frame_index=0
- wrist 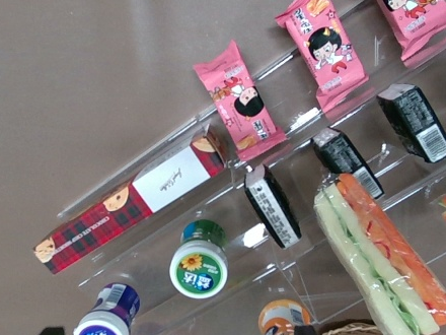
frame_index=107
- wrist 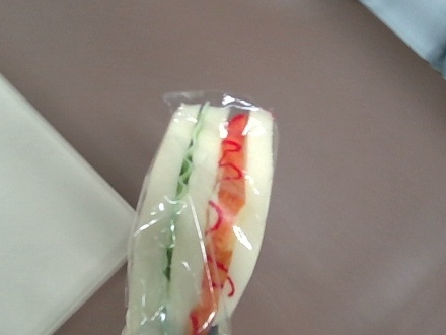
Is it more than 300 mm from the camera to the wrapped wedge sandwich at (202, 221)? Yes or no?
no
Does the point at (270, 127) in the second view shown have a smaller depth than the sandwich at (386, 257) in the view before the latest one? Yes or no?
yes
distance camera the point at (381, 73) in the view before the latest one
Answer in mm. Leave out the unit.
485
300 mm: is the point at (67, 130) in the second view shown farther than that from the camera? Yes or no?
yes
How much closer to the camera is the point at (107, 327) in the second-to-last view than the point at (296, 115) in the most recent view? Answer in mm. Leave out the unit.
94
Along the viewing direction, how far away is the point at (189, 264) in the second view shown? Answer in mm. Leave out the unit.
125
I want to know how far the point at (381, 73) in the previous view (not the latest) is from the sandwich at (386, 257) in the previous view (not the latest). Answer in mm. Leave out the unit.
260
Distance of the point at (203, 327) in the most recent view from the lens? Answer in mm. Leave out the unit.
118
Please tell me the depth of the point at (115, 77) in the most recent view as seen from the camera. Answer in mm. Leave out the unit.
460
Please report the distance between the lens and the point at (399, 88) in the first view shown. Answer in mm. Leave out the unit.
376
